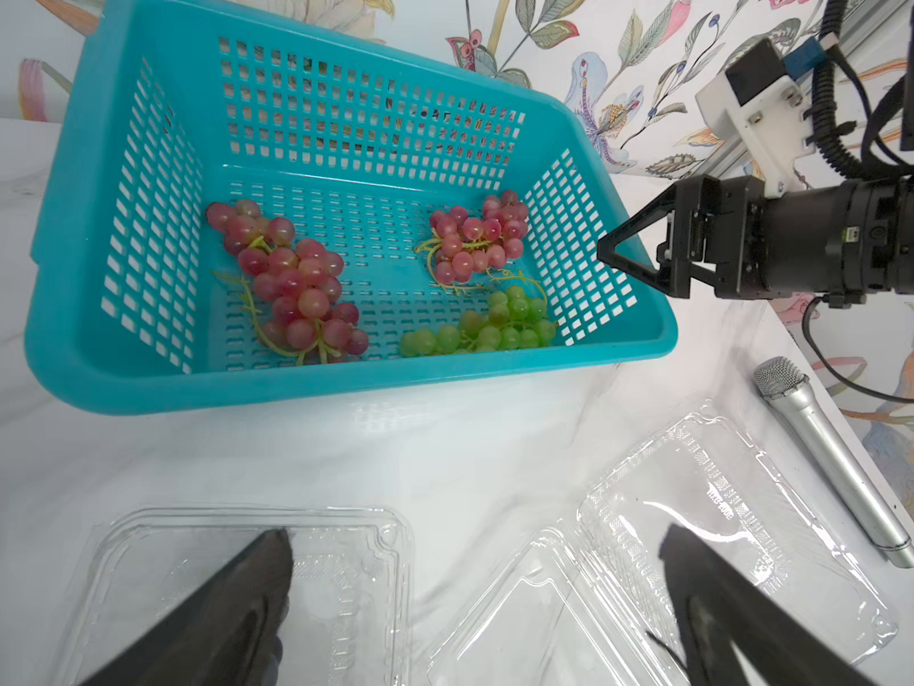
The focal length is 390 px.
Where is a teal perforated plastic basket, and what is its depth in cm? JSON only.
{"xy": [350, 380], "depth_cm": 17.5}
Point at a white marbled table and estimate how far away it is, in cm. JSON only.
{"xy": [469, 451], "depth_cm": 29.1}
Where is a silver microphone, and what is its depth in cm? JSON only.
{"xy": [832, 463], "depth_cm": 42.5}
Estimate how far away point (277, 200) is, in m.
0.32
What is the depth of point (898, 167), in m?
0.17
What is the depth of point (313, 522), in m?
0.23
